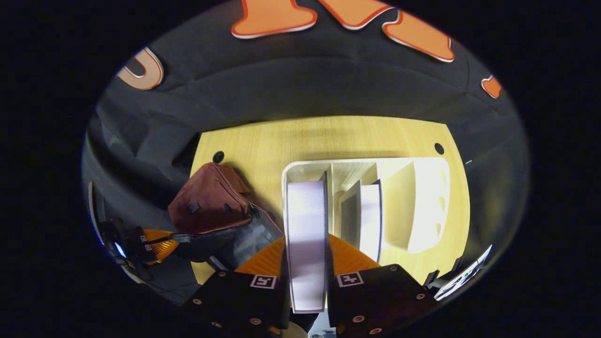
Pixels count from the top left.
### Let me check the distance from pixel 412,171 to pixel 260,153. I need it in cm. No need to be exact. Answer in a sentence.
Pixel 412,171 and pixel 260,153 are 44 centimeters apart.

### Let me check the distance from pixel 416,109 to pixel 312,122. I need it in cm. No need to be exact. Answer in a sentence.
Pixel 416,109 and pixel 312,122 are 37 centimeters apart.

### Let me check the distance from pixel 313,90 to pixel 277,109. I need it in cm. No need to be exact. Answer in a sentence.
Pixel 313,90 and pixel 277,109 are 14 centimeters apart.

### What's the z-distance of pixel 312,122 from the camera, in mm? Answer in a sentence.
Along the camera's viewing axis, pixel 312,122 is 509 millimeters out.

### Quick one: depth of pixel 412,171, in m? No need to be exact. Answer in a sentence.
The range from the camera to pixel 412,171 is 0.24 meters.

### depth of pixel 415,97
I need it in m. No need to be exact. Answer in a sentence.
Pixel 415,97 lies at roughly 0.26 meters from the camera.

